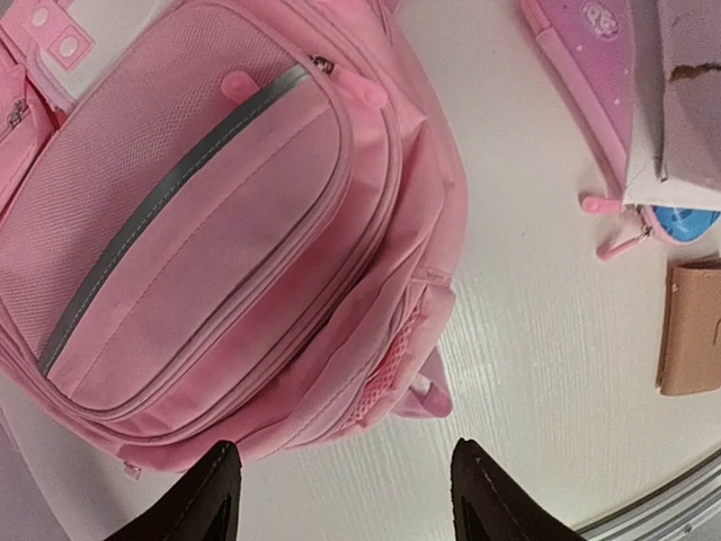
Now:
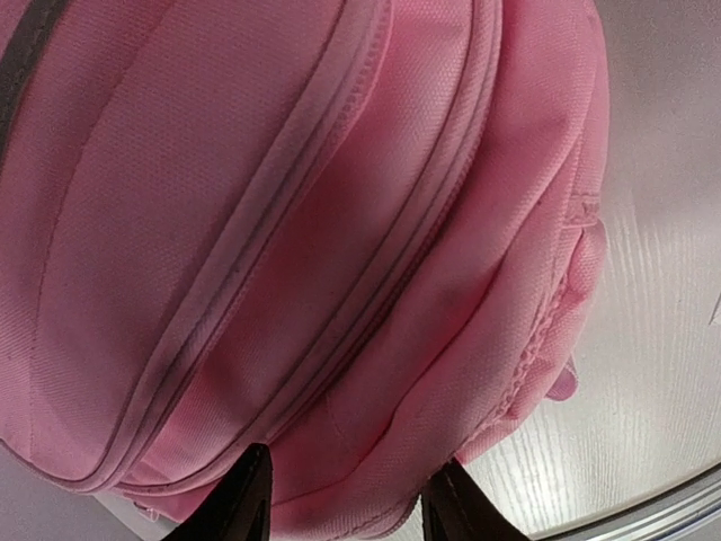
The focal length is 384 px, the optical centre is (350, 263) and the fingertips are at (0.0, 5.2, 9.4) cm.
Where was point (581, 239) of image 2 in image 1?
[426, 288]
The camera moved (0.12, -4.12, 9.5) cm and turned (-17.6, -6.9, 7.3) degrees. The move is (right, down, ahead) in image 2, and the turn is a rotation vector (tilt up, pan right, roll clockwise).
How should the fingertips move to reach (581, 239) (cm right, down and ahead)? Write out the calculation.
Match in image 1: (426, 288)
Lens distortion: too large to triangulate
Depth by eye: about 9.2 cm
Right of the camera: about 6.3 cm
Down from the camera: about -0.7 cm
Offset = (right, down, depth) - fingertips = (6.3, -0.7, 9.2) - (0.0, 5.2, 9.4) = (6.3, -5.9, -0.2) cm
Is that point where the fingertips would close? no
